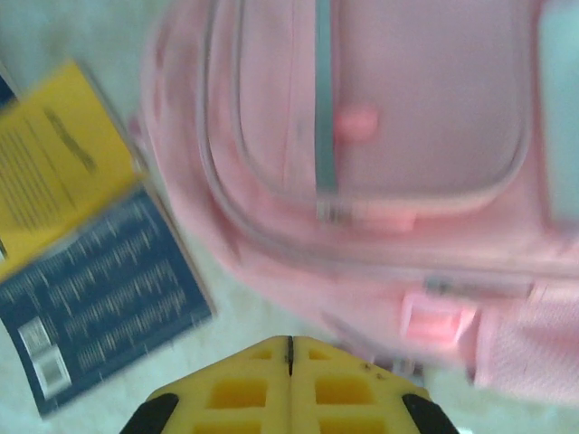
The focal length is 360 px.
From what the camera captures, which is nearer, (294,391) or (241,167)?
(294,391)

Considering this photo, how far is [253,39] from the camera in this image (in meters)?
0.207

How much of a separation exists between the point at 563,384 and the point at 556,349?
2.0cm

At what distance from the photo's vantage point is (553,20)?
0.574 feet

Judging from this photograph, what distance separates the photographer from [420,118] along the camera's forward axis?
0.181 metres

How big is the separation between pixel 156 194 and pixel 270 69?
175 mm

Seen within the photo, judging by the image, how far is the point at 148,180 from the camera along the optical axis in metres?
0.328

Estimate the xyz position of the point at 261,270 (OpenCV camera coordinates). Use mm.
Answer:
(-16, 29, 207)

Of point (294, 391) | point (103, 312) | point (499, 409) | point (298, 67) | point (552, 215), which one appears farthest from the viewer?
point (103, 312)

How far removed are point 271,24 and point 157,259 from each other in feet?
0.686

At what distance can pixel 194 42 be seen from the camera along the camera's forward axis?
0.734 feet

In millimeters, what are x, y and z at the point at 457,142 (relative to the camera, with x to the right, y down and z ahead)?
(83, -39, 175)

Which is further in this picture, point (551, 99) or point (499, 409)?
point (499, 409)

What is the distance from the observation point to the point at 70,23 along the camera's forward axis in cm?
37.5

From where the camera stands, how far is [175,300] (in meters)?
0.303

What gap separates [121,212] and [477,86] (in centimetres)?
29.1

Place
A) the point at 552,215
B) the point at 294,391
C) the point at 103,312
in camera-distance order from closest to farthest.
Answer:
1. the point at 294,391
2. the point at 552,215
3. the point at 103,312

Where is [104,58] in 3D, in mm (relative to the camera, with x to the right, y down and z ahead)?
(-190, -167, 361)

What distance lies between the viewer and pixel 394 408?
0.063 metres

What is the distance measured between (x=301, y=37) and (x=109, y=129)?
0.220 metres

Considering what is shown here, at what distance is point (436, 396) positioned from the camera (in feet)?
0.858

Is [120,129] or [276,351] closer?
[276,351]

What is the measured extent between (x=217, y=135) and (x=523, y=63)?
0.164 metres
